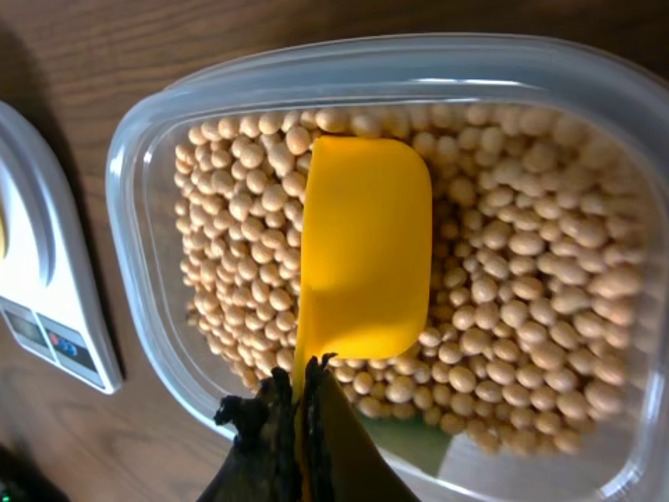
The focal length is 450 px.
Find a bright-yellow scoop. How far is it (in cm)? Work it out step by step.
Location: (368, 188)
Edges: (360, 357), (373, 140)
Span in pixels = sqrt((373 - 360)**2 + (357 - 140)**2) = 217 px
Physical span ~ 5.4 cm
Distance from the camera = focal length * physical span / span in pixels = 450 * 5.4 / 217 = 11.2 cm
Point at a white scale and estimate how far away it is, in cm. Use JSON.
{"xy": [41, 280], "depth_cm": 31.0}
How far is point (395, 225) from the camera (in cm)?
11.0
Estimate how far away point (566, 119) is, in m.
0.09
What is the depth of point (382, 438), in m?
0.14
